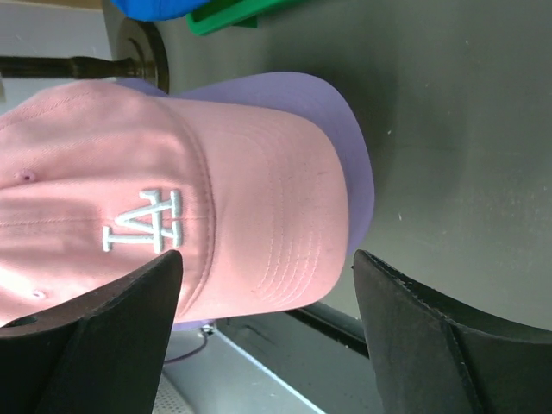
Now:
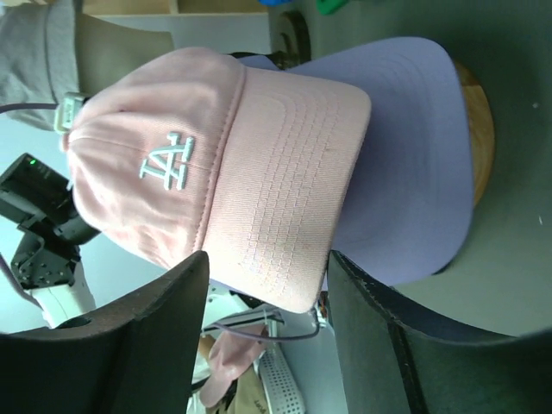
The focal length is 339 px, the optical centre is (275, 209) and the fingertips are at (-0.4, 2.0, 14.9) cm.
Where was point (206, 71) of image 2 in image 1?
[133, 112]
